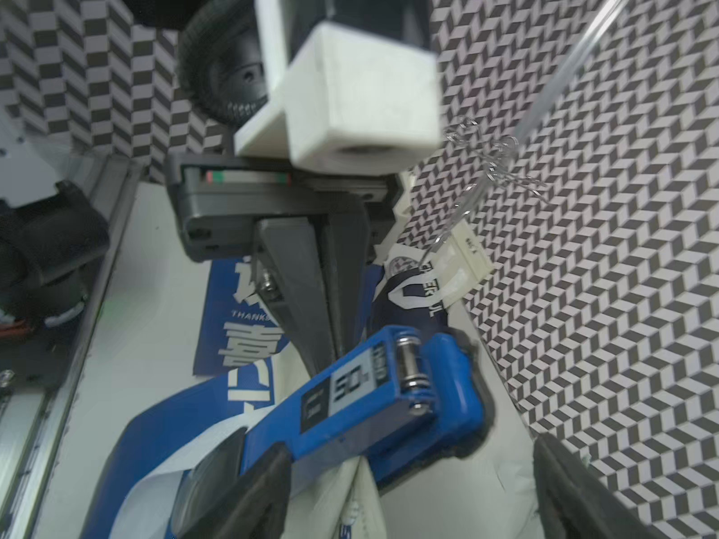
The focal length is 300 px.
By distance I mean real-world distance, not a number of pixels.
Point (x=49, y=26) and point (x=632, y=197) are ninety-three centimetres apart.
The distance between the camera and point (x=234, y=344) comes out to thirty-seven centimetres.
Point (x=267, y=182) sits thirteen centimetres from the camera.
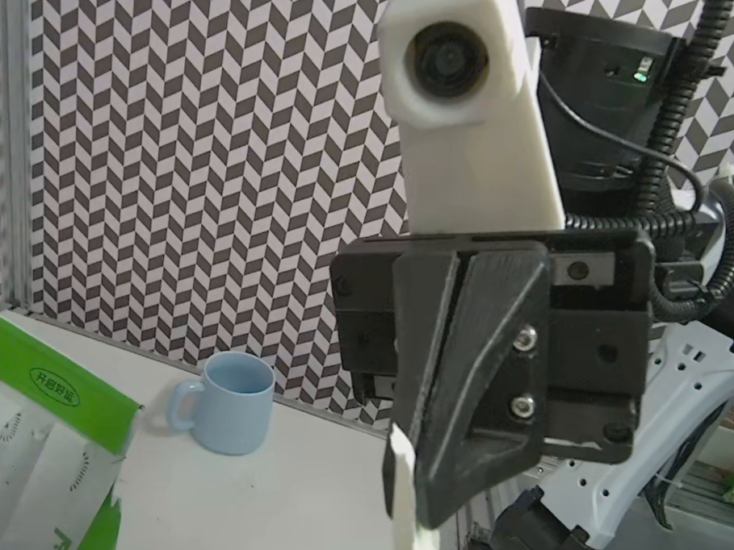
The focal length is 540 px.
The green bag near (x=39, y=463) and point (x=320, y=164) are forty-nine centimetres apart.
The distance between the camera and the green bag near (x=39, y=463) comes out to twenty-nine centimetres.
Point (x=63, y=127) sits seventy-one centimetres from the camera.
